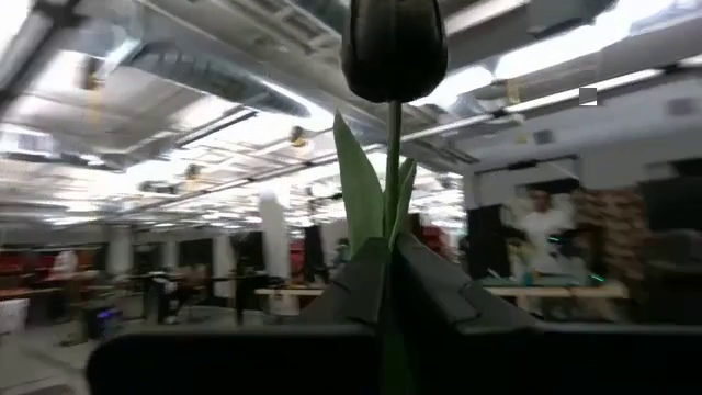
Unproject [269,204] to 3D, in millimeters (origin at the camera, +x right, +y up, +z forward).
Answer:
(-1021, -122, 4536)

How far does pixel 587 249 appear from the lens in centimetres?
276.5

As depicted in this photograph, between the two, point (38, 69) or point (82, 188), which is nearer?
point (38, 69)

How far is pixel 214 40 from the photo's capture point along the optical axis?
2616 millimetres

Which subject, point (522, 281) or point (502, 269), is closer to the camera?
point (522, 281)

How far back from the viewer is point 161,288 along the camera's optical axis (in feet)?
13.81

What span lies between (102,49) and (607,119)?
15.430ft

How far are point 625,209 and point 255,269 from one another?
396.6 cm

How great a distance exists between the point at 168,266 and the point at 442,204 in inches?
148.31

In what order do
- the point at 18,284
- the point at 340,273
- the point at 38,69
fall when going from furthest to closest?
the point at 18,284, the point at 38,69, the point at 340,273

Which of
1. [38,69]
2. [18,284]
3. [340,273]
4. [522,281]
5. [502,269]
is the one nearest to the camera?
[340,273]

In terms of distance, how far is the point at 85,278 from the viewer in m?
4.70

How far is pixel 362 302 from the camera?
0.216 ft

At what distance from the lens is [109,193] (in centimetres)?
486.7

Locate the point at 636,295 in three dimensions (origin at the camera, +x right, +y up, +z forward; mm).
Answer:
(1937, -679, 2376)

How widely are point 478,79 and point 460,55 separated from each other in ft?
0.97

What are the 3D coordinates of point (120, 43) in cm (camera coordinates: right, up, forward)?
(-151.6, 100.2, 232.9)

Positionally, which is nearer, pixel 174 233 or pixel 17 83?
pixel 17 83

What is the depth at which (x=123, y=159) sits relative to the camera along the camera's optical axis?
4535 millimetres

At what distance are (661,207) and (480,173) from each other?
2.43m

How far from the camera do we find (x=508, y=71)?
292.7cm

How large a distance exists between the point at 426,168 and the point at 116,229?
4.37 metres

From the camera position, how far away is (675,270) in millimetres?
2143
